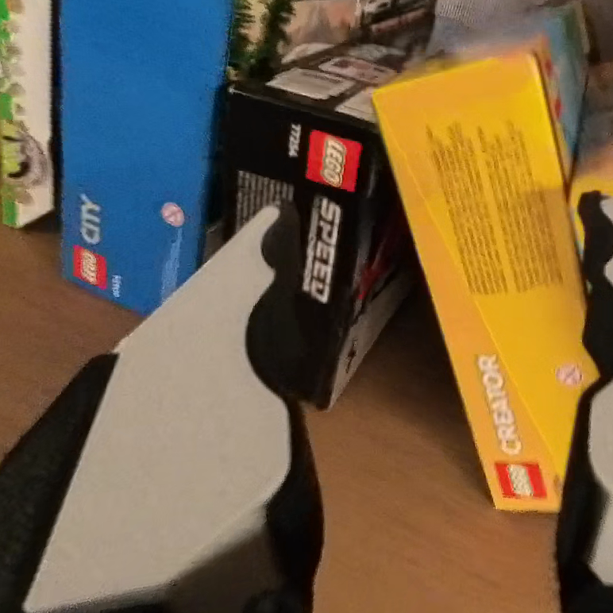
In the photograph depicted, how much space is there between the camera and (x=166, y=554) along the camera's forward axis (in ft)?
0.236

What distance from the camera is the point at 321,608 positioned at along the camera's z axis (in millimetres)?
242

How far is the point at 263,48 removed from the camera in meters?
0.269

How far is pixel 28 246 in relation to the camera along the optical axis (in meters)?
0.376

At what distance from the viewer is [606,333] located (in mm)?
94

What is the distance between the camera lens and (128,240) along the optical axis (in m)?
0.323

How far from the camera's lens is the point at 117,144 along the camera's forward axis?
0.975ft

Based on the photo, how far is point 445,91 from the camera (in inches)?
8.04

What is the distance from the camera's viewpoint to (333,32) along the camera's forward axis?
317mm
